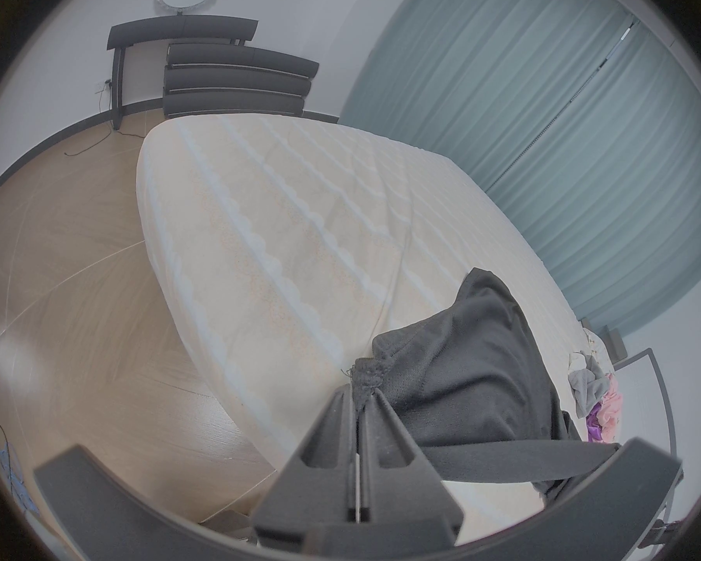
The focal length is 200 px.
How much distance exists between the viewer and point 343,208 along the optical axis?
0.875 feet

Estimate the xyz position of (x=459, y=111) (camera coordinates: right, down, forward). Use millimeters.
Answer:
(799, -1274, 1114)

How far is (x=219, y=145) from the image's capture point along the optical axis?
0.233 m

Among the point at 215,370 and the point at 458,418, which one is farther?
the point at 458,418

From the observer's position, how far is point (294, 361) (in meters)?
0.144

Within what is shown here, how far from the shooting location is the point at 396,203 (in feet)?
1.116

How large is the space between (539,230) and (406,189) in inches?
55.91

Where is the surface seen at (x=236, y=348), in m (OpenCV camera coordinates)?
(-0.085, 0.050, 0.134)

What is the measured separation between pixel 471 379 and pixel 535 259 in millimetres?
1069

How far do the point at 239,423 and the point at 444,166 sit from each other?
109.3 cm

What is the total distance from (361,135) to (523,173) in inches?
51.20

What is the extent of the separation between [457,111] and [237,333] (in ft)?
6.117

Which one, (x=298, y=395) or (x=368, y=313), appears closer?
(x=298, y=395)

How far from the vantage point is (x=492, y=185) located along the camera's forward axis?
3.965ft

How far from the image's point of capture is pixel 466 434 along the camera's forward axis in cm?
14.2

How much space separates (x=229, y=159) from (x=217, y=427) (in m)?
0.553

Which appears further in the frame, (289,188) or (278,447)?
(289,188)

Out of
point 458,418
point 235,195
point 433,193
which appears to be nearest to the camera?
point 458,418

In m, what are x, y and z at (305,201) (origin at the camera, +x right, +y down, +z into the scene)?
(-0.057, -0.100, 0.242)

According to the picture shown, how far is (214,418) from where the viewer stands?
1.217ft

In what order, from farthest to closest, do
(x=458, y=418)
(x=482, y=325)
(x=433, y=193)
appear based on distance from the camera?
(x=433, y=193), (x=482, y=325), (x=458, y=418)

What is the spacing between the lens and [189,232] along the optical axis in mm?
159

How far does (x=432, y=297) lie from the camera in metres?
0.249
